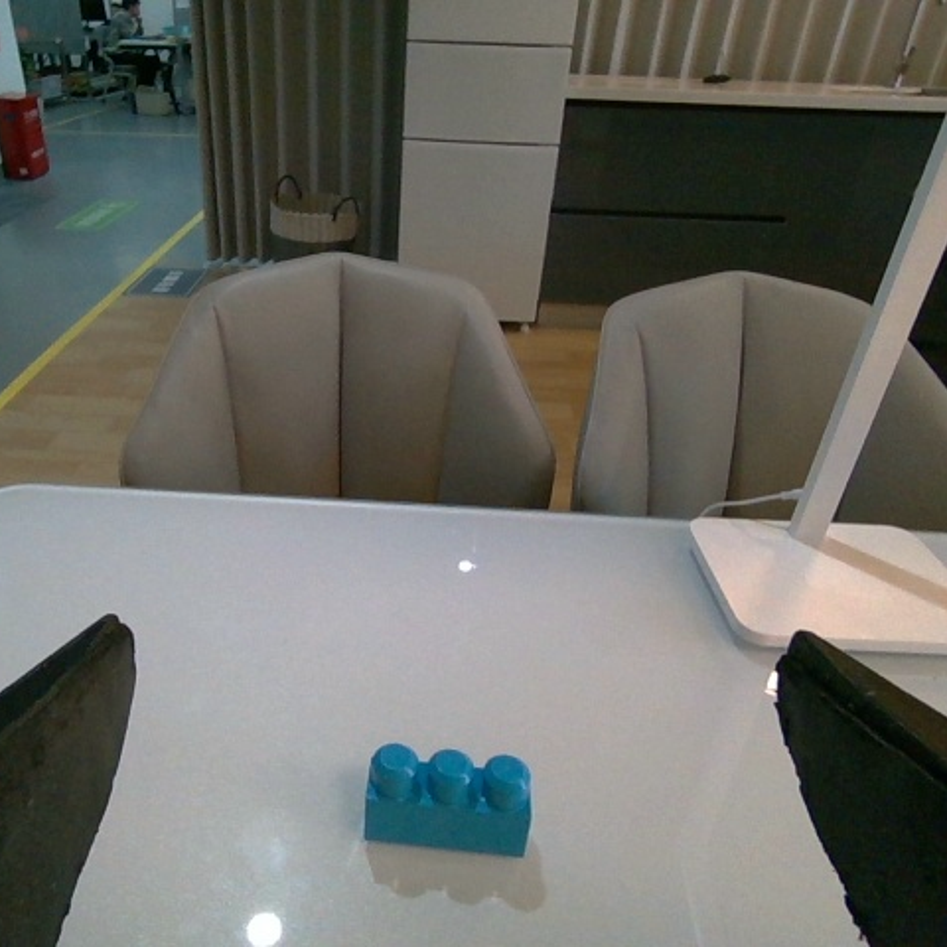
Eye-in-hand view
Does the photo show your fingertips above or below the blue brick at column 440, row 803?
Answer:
above
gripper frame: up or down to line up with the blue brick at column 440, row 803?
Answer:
down
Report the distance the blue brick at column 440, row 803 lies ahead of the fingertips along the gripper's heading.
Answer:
218 mm
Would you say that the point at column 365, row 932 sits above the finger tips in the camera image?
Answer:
no
